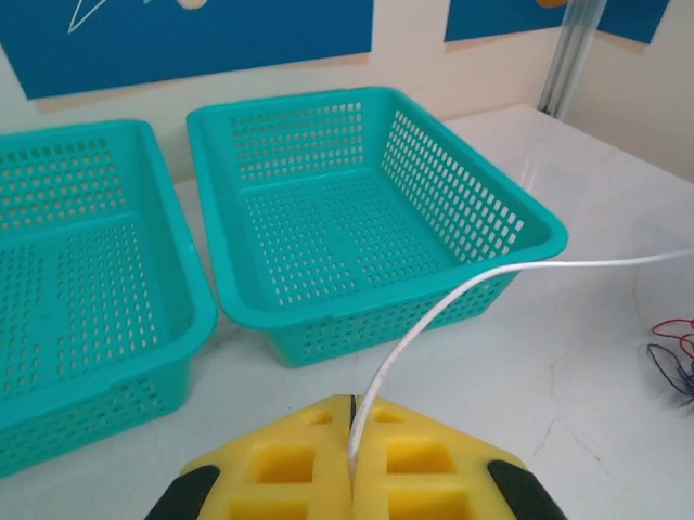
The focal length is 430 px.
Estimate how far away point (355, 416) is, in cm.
7.8
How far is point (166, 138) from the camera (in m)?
0.529
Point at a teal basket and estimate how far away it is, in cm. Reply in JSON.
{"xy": [358, 206], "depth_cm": 51.9}
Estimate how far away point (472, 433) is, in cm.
30.9
